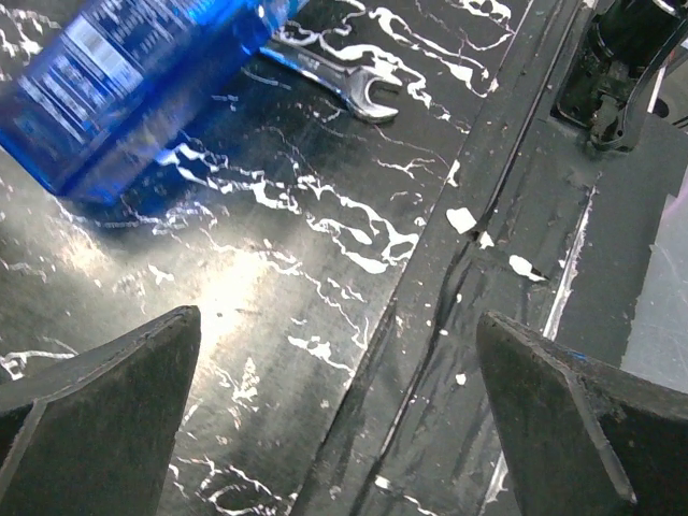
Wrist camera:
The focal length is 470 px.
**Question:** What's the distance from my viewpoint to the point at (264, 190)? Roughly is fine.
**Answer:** 12 inches.

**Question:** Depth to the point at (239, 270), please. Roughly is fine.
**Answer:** 11 inches.

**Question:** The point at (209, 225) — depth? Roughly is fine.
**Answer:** 12 inches.

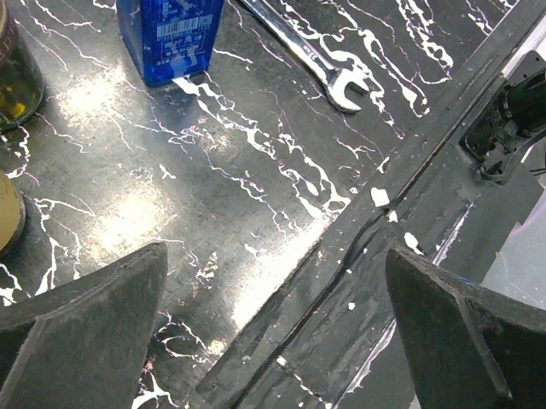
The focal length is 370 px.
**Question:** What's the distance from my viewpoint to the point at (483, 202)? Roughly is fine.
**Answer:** 15 inches.

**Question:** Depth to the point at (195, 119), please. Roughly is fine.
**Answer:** 13 inches.

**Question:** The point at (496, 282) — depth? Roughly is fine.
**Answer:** 15 inches.

